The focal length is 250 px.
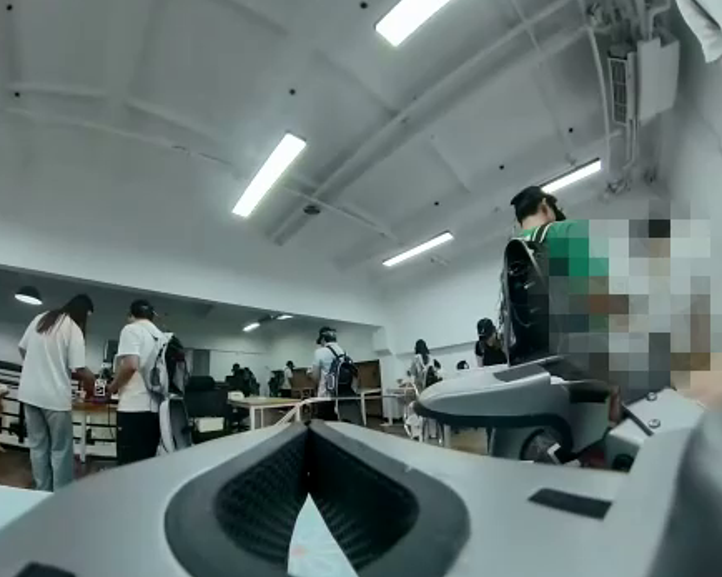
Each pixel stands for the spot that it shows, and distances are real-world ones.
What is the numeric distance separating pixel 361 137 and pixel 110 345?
5794 millimetres

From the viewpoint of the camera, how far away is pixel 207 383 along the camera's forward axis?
251.2cm

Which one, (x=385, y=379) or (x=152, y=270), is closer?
(x=152, y=270)

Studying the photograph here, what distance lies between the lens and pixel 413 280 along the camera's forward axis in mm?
5367

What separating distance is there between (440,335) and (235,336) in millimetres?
4571

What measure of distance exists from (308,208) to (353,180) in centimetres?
82.2

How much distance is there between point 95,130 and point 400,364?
19.805 feet

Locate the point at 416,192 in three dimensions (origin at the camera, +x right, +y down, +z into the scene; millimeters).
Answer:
(859, -1434, 3732)

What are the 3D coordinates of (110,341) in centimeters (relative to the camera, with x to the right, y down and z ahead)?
(-491.8, 104.1, 340.5)

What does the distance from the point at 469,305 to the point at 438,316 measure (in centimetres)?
62.4

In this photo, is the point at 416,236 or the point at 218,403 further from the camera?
the point at 416,236

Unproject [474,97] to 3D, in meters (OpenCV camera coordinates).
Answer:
(1.255, -1.949, 2.258)

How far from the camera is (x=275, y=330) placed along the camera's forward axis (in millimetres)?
6228

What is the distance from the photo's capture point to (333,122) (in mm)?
2523

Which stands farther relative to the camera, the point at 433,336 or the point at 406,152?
the point at 433,336

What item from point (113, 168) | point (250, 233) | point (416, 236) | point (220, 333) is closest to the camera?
point (113, 168)

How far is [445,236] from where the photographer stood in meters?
3.868

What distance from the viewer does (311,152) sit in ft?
9.371

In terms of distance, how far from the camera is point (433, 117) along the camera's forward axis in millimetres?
2470

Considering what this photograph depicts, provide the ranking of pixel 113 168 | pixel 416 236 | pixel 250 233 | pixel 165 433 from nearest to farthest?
pixel 165 433 < pixel 113 168 < pixel 250 233 < pixel 416 236

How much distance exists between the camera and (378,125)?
8.713 ft

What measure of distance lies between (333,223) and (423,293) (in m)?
2.331

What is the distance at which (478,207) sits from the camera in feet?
13.417
